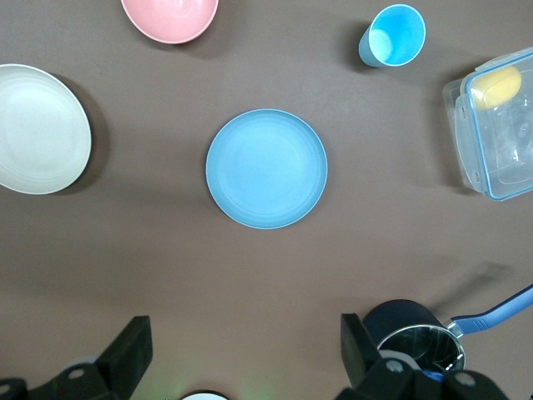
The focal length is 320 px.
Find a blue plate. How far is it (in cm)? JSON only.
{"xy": [267, 162], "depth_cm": 54.7}
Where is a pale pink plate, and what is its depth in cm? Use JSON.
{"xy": [169, 21], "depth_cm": 47.5}
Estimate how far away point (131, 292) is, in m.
0.601
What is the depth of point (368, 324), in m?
0.607
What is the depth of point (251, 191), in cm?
55.7
